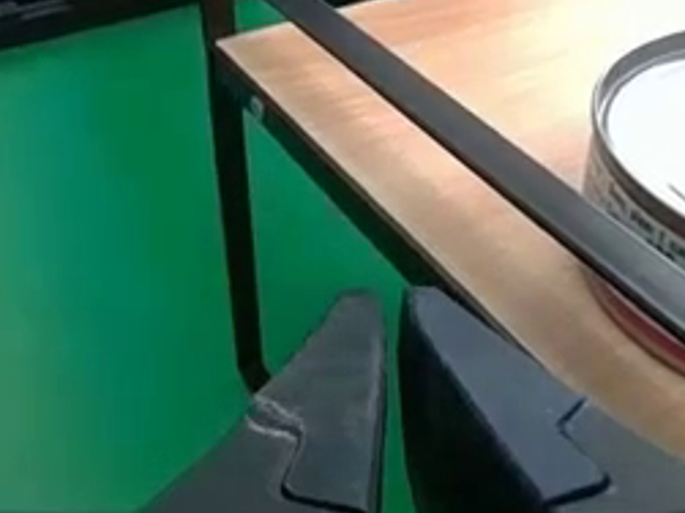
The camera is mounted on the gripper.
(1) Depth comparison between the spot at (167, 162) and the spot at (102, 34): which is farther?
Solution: In this photo, of the spot at (167, 162) and the spot at (102, 34), the more distant one is the spot at (102, 34).
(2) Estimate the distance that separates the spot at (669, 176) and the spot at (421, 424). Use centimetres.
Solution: The real-world distance between the spot at (669, 176) and the spot at (421, 424) is approximately 8.2 cm.
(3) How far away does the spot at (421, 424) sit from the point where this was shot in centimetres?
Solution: Measured from the camera, the spot at (421, 424) is 9.4 cm away.
